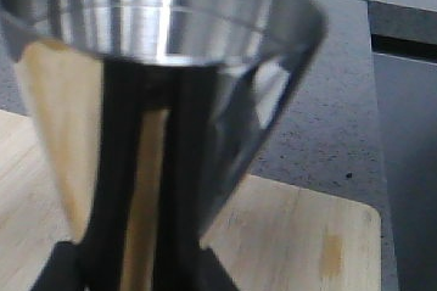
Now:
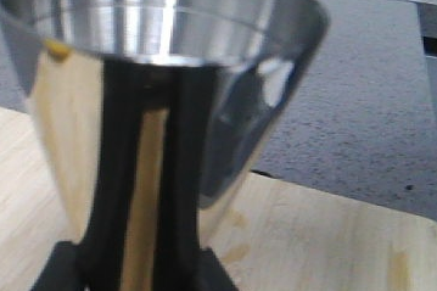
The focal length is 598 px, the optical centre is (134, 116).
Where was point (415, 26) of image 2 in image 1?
[365, 23]
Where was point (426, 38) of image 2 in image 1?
[374, 35]
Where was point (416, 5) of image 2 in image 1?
[367, 3]
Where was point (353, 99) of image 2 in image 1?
[301, 91]
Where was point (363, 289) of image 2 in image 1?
[296, 271]
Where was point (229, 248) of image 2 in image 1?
hidden
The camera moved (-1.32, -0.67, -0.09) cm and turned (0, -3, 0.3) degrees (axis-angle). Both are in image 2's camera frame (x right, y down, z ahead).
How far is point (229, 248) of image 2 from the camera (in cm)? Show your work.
In image 1: hidden, so can't triangulate
Estimated depth ≈ 27.4 cm
